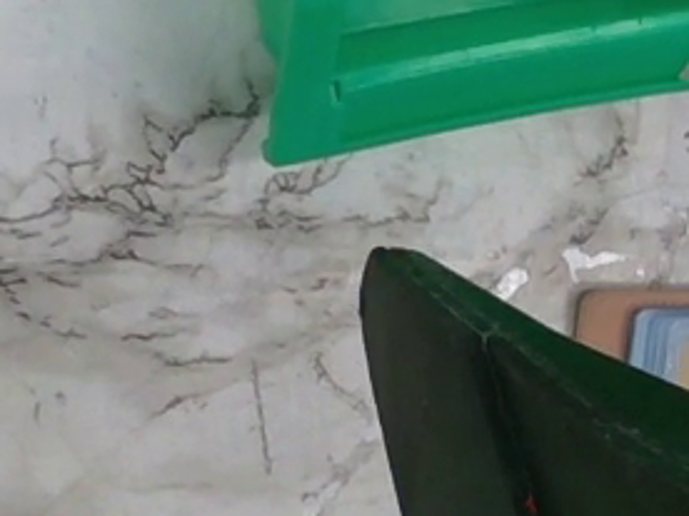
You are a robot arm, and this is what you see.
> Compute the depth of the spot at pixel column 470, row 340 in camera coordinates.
0.116 metres.
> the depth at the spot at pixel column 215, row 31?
0.275 metres.
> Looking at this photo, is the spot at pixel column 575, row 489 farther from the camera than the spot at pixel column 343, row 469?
No.
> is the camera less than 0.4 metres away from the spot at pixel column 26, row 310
Yes.
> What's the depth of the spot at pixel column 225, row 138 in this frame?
0.282 metres.
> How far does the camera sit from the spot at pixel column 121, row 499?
0.294 metres.
